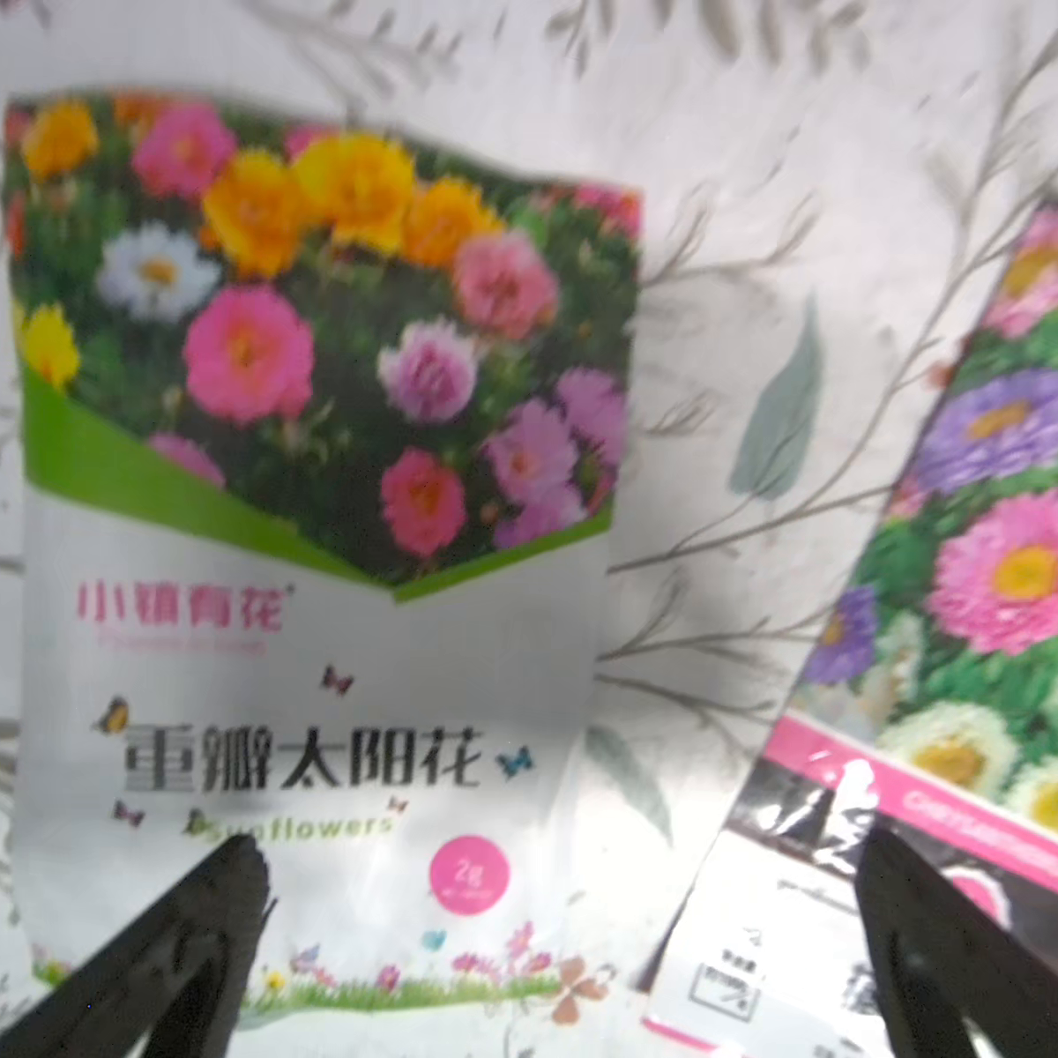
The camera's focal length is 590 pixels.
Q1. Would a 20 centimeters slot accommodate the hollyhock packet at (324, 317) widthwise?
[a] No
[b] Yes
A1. [b]

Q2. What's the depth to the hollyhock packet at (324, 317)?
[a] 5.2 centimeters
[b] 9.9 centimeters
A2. [b]

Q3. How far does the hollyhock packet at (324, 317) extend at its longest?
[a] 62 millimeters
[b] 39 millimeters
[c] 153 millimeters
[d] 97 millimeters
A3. [c]

